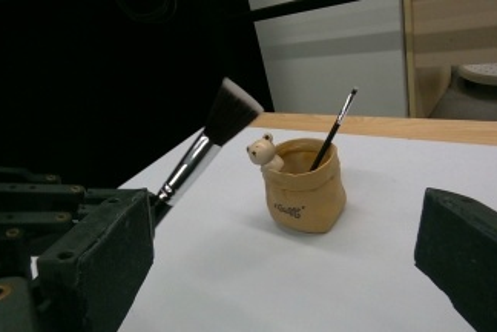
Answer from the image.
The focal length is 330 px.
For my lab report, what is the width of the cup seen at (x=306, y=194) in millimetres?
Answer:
75 millimetres
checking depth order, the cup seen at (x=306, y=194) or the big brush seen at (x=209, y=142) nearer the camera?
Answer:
the big brush
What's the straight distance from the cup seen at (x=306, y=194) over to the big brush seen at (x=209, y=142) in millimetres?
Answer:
157 millimetres
